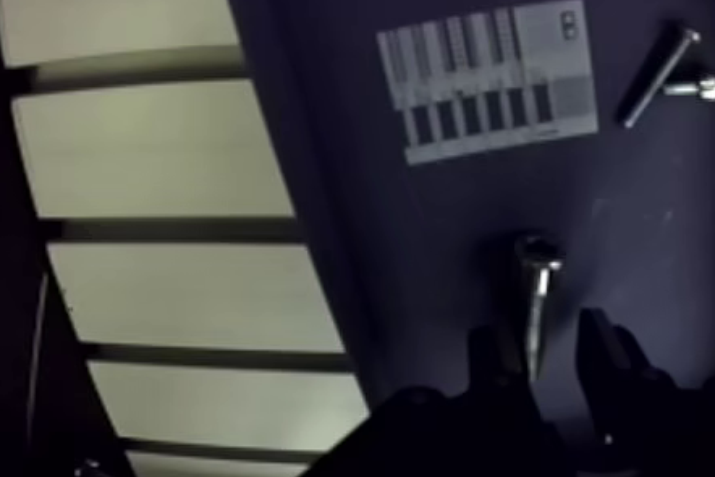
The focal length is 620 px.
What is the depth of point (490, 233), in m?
0.171
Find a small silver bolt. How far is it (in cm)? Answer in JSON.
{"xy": [698, 89], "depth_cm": 14.3}
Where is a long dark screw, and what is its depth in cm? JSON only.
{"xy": [659, 76], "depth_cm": 14.3}
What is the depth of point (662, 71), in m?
0.142
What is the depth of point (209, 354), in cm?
20.6
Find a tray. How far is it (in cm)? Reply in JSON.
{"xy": [698, 241], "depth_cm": 17.5}
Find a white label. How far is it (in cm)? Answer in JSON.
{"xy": [486, 80], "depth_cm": 14.7}
